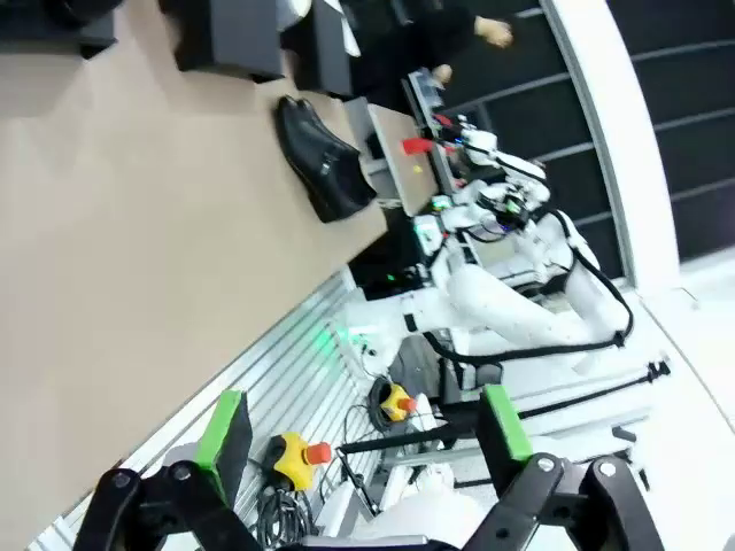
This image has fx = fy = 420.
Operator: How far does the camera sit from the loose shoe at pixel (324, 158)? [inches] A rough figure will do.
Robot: Around 30 in.
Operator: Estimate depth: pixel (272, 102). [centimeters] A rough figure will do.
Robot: Around 75 cm.
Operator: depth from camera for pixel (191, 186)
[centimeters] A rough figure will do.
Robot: Around 49 cm.
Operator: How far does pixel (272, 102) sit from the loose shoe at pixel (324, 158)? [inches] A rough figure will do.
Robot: Around 6 in.
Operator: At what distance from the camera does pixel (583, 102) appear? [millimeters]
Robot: Around 3563 mm.
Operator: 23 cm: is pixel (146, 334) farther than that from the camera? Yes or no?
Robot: Yes.
